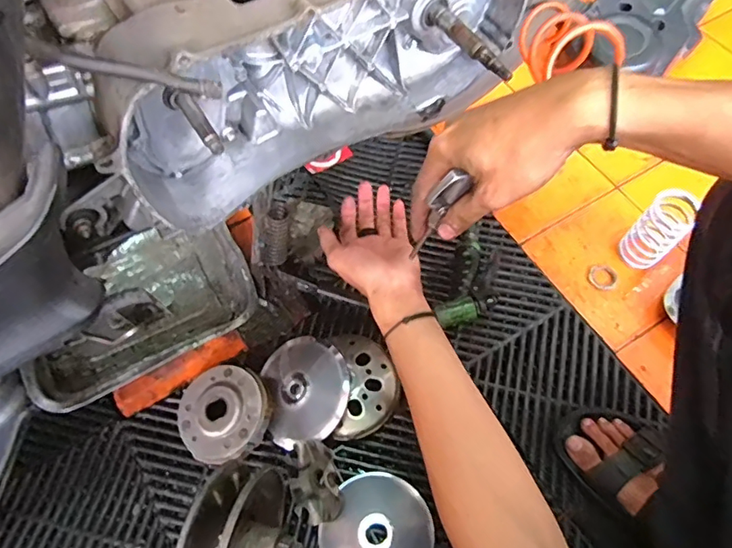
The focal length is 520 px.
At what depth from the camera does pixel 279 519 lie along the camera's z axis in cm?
59.2

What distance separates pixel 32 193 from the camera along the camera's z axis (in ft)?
1.098

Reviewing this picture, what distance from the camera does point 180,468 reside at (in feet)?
2.082

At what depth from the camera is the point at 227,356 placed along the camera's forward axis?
0.694 metres

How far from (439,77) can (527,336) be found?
0.356 metres

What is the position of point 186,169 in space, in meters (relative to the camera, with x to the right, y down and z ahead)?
(-0.193, -0.112, 0.551)

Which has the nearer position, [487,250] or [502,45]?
[502,45]

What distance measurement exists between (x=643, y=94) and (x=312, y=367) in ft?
1.531

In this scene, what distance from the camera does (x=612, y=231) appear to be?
0.775 meters

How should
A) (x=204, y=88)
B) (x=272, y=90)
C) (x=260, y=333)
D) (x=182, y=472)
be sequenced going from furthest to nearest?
(x=260, y=333), (x=182, y=472), (x=272, y=90), (x=204, y=88)

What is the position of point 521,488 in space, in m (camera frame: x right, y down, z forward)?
(0.119, 0.163, 0.392)

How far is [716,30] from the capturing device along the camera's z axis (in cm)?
91.8

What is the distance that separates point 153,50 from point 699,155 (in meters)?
0.375

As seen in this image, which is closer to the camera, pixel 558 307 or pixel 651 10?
pixel 558 307

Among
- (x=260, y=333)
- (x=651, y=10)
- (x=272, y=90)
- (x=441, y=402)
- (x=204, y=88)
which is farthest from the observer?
(x=651, y=10)

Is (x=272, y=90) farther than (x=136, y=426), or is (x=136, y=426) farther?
(x=136, y=426)

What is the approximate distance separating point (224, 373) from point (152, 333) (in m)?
0.138

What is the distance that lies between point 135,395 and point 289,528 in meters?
0.263

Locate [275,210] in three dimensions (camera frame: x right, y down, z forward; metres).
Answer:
(-0.106, -0.074, 0.604)

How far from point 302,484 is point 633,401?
428 millimetres

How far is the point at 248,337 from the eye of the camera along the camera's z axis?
2.322 ft

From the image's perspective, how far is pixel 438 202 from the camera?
0.382 metres

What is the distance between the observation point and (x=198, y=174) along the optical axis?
1.847ft
